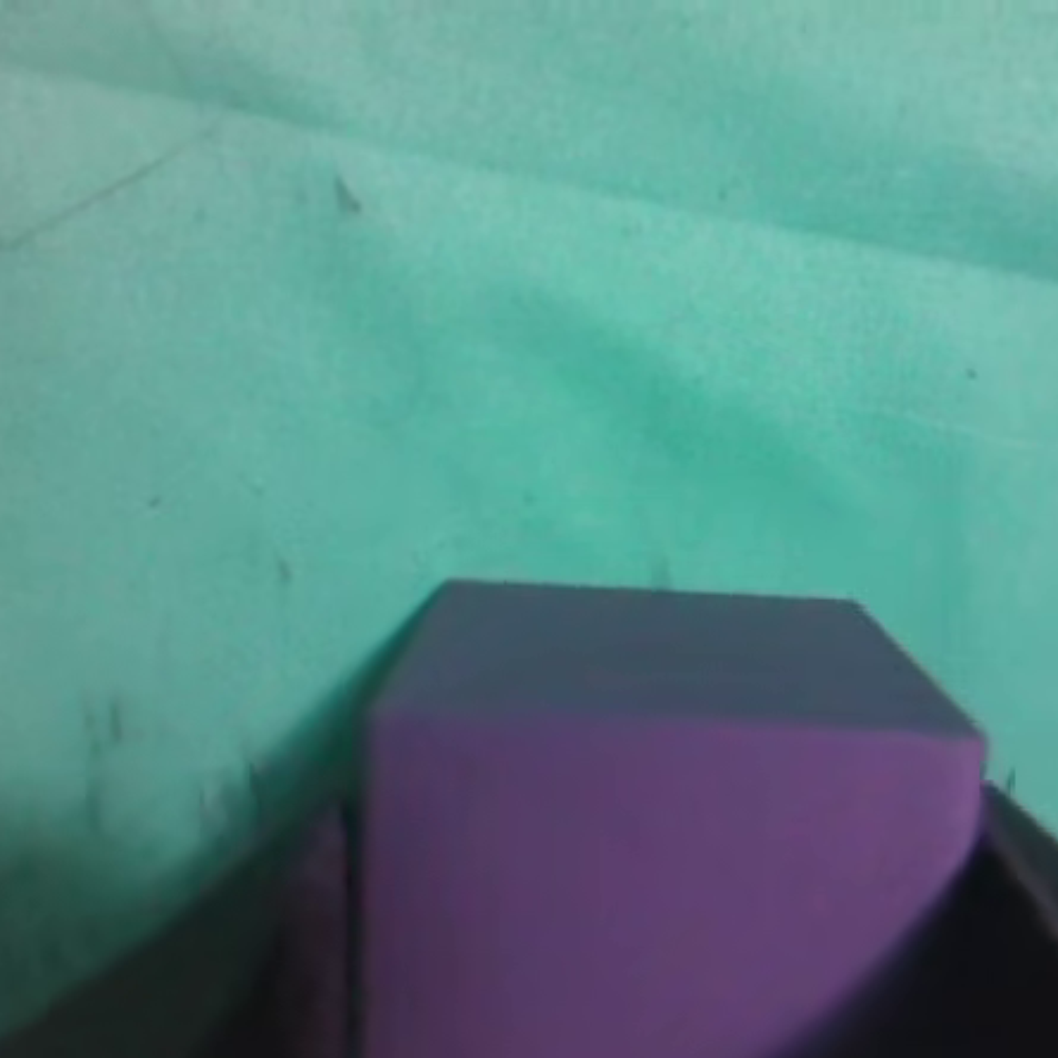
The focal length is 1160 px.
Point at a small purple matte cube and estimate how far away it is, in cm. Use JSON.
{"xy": [664, 819], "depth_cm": 9.9}
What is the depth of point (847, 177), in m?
0.148
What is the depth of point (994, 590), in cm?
15.8
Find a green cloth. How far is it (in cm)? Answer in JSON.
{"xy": [992, 322], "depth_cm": 15.3}
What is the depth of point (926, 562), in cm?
15.6
